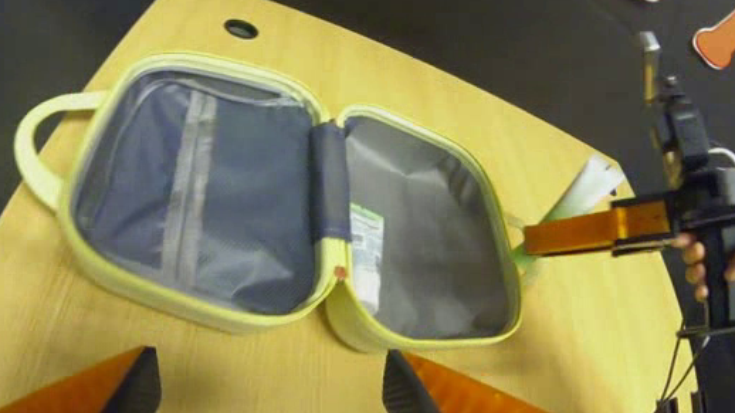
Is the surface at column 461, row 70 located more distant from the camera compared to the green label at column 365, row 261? yes
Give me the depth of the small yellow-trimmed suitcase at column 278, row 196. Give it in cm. 43.2
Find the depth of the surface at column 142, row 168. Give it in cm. 37.3
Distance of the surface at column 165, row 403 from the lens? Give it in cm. 29.2
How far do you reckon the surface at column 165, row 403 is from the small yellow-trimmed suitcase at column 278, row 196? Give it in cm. 24.1
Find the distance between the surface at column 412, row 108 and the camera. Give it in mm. 745
